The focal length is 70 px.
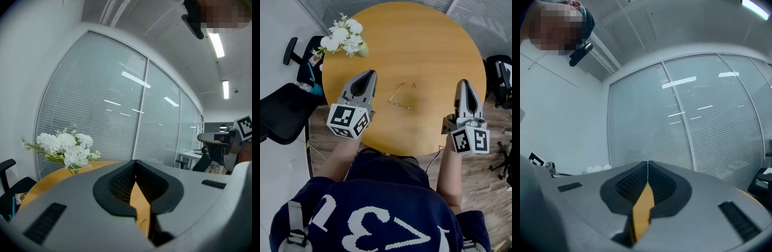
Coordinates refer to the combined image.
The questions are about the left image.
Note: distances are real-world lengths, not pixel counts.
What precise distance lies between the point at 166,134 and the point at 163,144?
184 mm

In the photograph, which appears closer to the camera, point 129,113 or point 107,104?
point 107,104

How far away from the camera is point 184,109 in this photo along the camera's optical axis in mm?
1475

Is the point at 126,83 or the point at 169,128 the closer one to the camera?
the point at 126,83

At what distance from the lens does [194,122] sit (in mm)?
1807

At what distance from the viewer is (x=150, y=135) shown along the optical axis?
1.00m

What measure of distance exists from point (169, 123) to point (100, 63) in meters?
1.37

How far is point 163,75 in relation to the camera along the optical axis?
1.13 meters

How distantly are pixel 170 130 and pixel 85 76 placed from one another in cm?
145.4

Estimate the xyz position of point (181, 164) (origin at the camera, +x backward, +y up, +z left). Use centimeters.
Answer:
(-110.6, -75.1, -104.5)

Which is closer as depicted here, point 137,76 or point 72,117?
point 72,117

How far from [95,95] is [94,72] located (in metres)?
0.26

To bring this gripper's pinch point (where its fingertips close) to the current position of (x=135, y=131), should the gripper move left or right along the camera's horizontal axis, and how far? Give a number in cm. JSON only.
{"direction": "right", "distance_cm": 9.0}

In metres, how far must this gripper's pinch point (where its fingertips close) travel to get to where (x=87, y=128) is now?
0.69

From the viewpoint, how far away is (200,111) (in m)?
2.17

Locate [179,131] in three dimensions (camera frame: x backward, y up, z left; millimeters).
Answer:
(-1354, -128, -1157)

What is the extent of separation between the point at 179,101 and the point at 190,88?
1.18 m

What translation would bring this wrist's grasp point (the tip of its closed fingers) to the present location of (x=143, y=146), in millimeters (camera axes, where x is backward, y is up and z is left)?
(-842, -217, -209)

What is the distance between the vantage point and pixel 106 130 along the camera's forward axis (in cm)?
75.8

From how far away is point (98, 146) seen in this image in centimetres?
72.3

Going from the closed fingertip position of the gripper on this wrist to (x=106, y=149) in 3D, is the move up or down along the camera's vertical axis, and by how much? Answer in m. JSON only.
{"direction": "down", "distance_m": 0.199}

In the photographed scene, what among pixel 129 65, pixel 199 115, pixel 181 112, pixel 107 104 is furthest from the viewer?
pixel 199 115

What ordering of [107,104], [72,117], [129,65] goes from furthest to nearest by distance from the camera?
[129,65] → [107,104] → [72,117]

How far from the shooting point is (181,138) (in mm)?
1406

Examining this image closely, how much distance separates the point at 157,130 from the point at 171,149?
579mm

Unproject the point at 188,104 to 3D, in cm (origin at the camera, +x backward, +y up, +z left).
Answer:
(-158.6, 61.1, -170.4)

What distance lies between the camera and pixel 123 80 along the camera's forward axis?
2.669 feet
